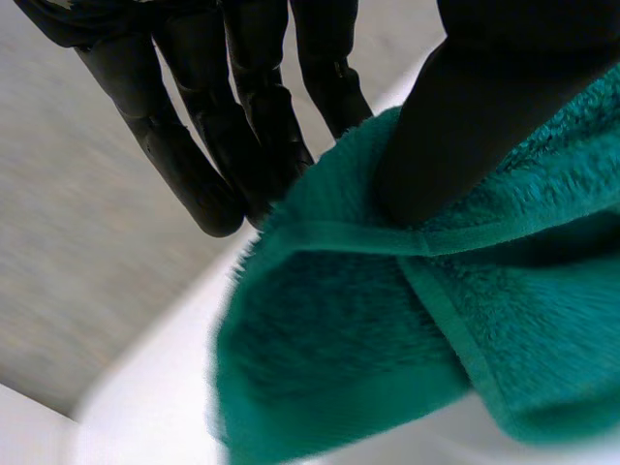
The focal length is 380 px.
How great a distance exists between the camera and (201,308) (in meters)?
0.523

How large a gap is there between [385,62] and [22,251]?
0.618m

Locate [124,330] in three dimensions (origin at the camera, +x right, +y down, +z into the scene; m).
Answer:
(-0.272, 0.139, 0.551)

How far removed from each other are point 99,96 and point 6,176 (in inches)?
5.44

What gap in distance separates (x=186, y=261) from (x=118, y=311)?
119mm

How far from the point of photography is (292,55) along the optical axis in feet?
1.633

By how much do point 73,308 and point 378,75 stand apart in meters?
0.603

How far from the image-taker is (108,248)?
50.0 cm

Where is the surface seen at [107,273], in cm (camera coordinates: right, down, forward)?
(-27.6, 5.1, 51.1)

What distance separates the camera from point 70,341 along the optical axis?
0.519 meters

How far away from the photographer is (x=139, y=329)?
561 mm

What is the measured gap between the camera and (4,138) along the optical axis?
1.361 feet

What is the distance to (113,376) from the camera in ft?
1.801

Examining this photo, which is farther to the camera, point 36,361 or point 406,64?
point 406,64

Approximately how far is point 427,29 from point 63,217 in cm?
67.3

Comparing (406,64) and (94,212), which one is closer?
(94,212)

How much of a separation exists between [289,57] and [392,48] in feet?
0.868

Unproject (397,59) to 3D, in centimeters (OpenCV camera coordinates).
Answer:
(15.6, -31.7, 68.0)

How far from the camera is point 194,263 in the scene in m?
0.554

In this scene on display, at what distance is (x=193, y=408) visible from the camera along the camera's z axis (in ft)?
1.267
